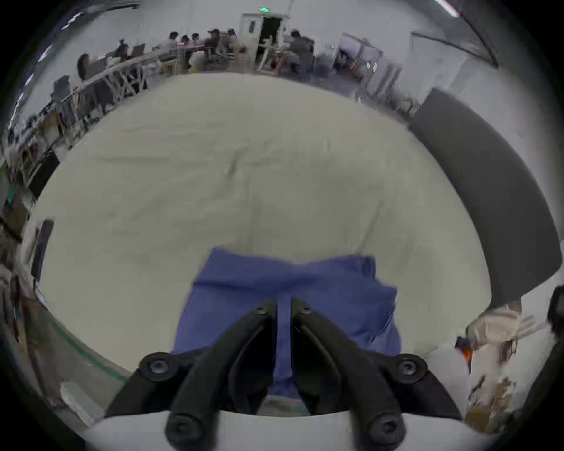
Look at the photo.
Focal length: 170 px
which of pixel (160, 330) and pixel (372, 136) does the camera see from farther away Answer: Pixel (372, 136)
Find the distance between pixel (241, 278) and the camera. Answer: About 14.5 centimeters
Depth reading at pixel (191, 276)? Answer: About 19.2 centimeters
